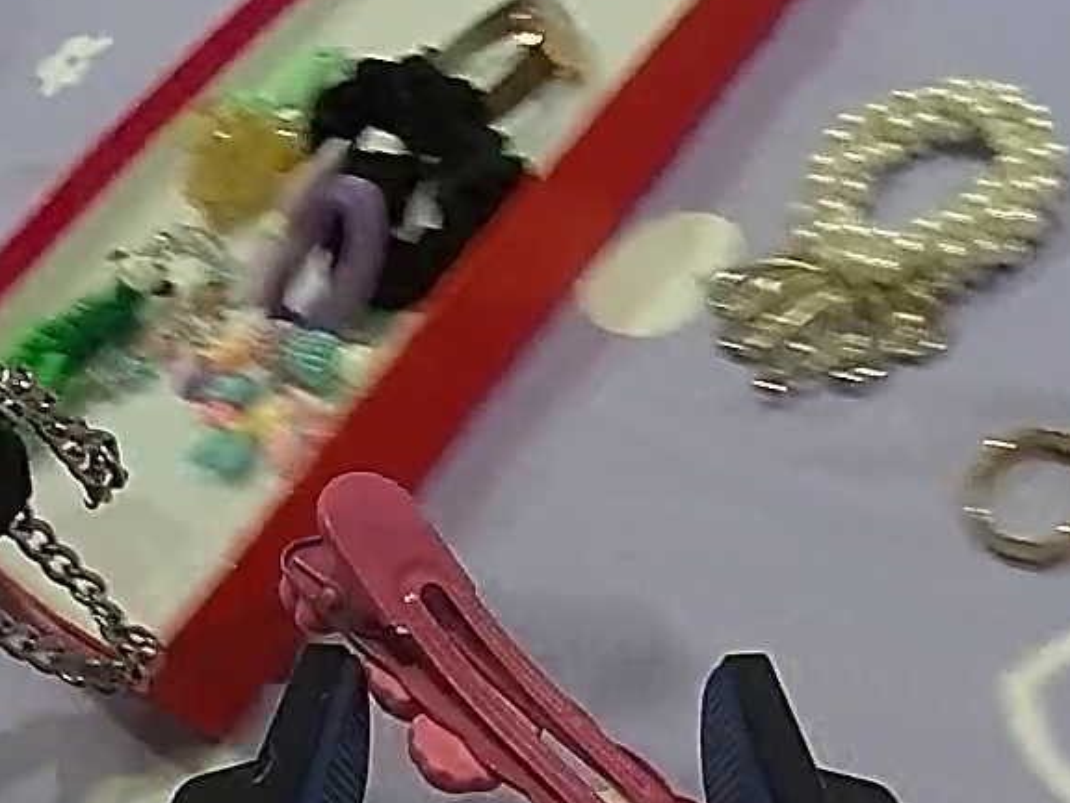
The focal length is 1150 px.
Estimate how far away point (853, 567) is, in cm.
18.0
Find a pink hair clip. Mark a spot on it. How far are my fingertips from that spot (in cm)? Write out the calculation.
Where the fingertips would meet: at (536, 699), depth ≈ 12.9 cm
Pink hair clip: at (502, 686), depth ≈ 12.1 cm
Ahead = object depth - fingertip depth = 12.1 - 12.9 = -0.8 cm
Right of the fingertips ≈ -0.4 cm
Down from the fingertips ≈ -0.4 cm
Distance = sqrt(ahead^2 + right^2 + down^2) = sqrt((-0.8)^2 + (-0.4)^2 + (-0.4)^2) = 1.0 cm
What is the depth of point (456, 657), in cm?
12.1
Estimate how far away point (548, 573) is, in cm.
20.3
